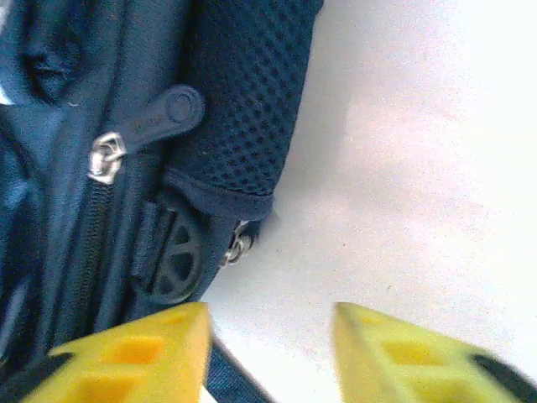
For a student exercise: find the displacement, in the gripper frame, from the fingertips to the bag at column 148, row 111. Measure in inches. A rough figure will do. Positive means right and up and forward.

[-1, 2, 1]

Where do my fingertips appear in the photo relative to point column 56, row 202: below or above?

below

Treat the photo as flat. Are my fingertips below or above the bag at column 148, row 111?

below

